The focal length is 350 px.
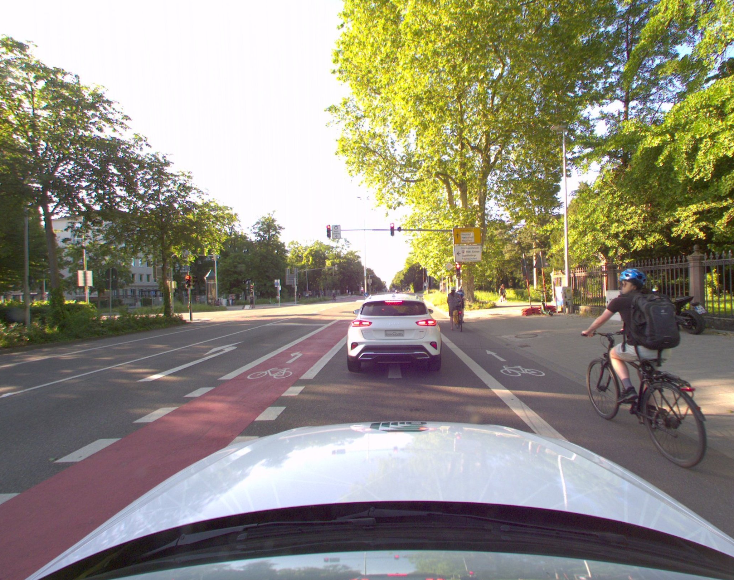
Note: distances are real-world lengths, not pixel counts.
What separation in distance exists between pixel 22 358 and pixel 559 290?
1948 centimetres

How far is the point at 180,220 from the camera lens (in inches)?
813

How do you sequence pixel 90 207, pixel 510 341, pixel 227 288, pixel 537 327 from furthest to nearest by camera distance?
1. pixel 227 288
2. pixel 90 207
3. pixel 537 327
4. pixel 510 341

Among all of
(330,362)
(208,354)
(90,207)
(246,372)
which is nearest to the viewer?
(246,372)

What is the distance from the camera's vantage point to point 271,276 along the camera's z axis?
6515cm

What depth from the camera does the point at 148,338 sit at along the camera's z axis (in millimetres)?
14360

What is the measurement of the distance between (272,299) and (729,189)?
195 ft

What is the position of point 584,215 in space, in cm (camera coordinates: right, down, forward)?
(1047, -354, 1587)

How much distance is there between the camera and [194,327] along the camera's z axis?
19.1 meters

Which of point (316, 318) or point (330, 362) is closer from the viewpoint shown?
point (330, 362)

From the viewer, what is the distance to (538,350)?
828cm

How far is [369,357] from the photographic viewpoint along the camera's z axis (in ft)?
20.3

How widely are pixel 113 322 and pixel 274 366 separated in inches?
562

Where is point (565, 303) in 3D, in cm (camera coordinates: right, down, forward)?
(909, 62, 1514)

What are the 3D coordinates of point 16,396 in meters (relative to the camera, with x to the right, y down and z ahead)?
(-5.41, 1.64, 5.86)

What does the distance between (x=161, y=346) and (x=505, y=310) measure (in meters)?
17.3

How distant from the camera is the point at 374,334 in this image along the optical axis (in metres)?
6.24

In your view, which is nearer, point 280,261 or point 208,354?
point 208,354

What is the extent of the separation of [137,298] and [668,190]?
87078mm

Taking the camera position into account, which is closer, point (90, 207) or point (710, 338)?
point (710, 338)

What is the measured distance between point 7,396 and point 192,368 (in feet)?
8.49

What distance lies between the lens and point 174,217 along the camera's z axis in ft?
67.3

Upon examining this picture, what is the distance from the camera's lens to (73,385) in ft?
21.3
